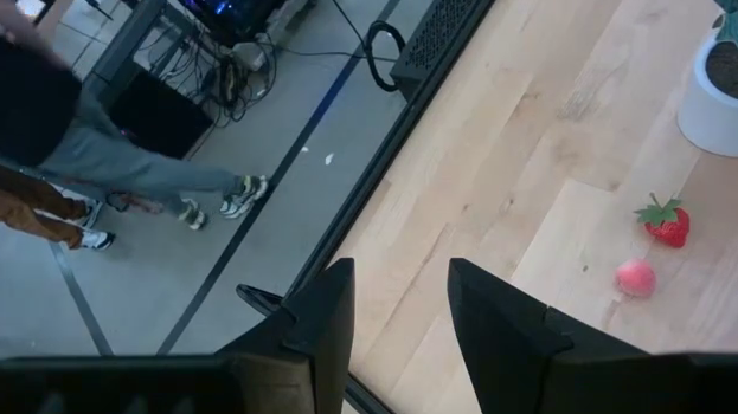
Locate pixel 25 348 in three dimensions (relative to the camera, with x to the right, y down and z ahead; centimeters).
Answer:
(-213.6, 88.1, 235.1)

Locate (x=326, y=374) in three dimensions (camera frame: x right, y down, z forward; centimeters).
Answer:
(-0.8, 3.0, 6.7)

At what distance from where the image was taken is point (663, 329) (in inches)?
12.79

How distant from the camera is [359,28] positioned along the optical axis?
1976mm

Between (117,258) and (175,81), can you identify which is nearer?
(117,258)

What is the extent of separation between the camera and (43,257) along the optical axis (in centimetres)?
265.7

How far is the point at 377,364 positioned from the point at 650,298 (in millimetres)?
277

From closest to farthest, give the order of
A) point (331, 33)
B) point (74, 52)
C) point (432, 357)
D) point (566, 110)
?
point (432, 357), point (566, 110), point (331, 33), point (74, 52)

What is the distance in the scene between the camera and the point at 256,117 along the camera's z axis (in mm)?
2114

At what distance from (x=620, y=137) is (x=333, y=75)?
170.3 cm

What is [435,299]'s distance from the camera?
1.404 feet

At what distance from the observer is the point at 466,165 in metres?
0.47

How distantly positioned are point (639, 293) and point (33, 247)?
3629 millimetres

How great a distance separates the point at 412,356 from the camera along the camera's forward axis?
0.41m

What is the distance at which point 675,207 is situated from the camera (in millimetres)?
335

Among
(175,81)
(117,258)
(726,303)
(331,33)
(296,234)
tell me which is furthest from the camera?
(175,81)

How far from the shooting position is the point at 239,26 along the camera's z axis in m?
1.95

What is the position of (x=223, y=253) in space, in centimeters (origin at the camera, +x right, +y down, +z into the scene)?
(-70.9, 22.8, 186.0)

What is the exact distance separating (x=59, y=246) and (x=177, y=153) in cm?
120.7

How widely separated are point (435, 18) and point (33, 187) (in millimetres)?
2466

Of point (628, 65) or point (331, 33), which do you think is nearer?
point (628, 65)

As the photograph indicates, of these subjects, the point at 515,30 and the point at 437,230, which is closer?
the point at 437,230

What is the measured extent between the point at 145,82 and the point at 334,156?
1141 millimetres
